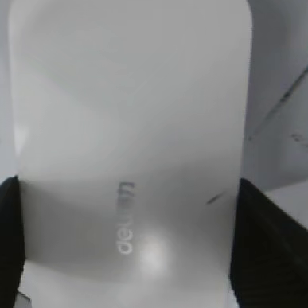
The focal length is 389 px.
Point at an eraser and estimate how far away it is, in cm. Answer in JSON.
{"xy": [128, 119], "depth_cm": 9.9}
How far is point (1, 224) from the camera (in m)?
0.094
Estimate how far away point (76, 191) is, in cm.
10.5
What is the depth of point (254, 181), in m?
0.147
